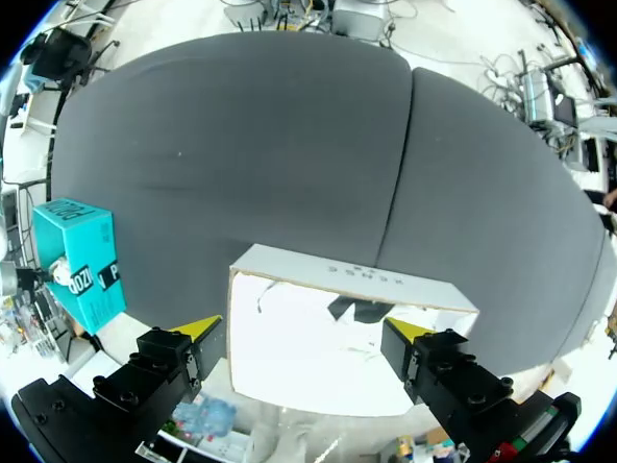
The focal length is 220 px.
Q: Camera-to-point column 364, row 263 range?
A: Somewhere near 35.3 centimetres.
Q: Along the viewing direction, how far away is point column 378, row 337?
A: Estimated at 27.7 centimetres.
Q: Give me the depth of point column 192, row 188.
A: It's 34.9 centimetres away.
